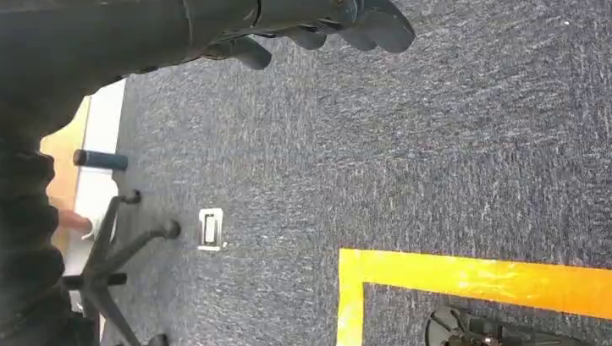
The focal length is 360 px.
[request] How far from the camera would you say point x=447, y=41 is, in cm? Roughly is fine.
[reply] 52 centimeters
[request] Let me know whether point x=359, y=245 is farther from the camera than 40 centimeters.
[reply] Yep
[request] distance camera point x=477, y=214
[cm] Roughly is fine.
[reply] 46 centimeters
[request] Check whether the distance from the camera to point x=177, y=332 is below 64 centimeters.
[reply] Nope
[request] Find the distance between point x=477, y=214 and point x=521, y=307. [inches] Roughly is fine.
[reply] 5 inches
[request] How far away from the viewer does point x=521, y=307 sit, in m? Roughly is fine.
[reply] 0.41 meters
